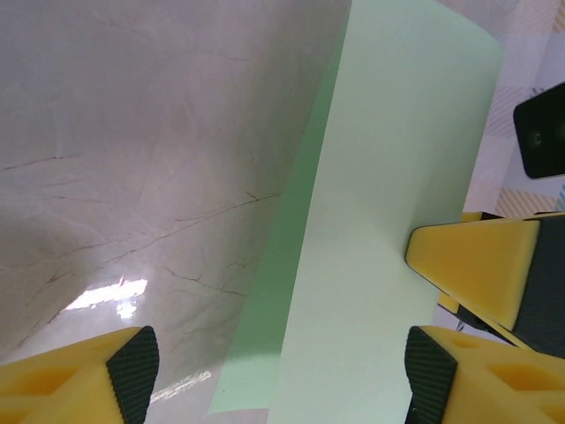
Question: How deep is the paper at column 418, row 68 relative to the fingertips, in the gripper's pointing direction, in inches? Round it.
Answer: About 3 in.

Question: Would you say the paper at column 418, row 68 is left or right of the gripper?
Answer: Right!

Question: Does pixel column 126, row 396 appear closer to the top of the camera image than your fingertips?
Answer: No.

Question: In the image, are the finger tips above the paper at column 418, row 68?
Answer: No.

